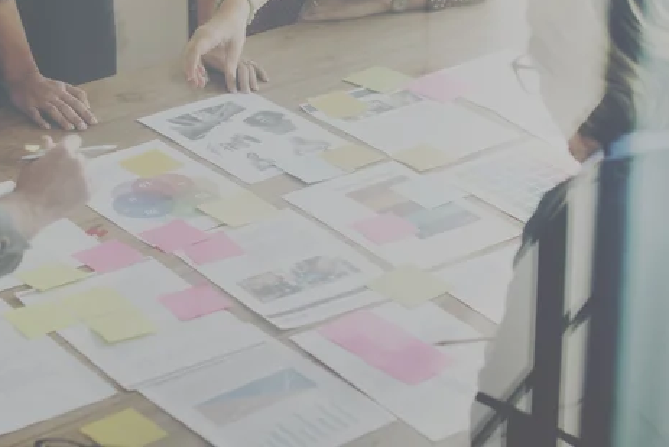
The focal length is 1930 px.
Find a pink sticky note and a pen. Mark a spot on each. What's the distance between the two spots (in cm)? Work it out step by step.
Pink sticky note: at (386, 347), depth ~ 211.6 cm
Pen: at (81, 151), depth ~ 252.0 cm
Difference in the image plane ~ 42.7 cm
Depth difference = 252.0 - 211.6 = 40.4 cm
Total distance = sqrt(difference in the image plane**2 + depth difference**2) = sqrt(42.7**2 + 40.4**2) = 58.8 cm
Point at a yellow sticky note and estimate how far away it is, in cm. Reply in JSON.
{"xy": [409, 285], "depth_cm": 222.1}
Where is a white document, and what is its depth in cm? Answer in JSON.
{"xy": [158, 345], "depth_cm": 211.3}
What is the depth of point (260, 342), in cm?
211.8
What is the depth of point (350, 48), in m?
2.857
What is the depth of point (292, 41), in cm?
288.7
